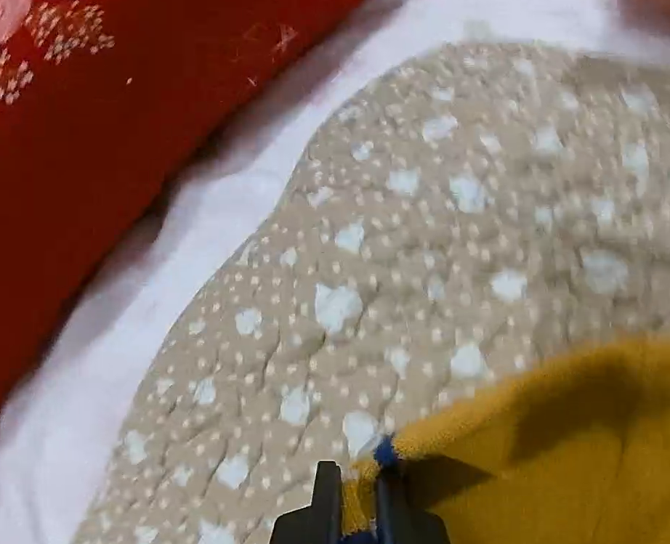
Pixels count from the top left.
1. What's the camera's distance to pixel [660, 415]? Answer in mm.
93 millimeters
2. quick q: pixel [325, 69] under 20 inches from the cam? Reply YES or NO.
YES
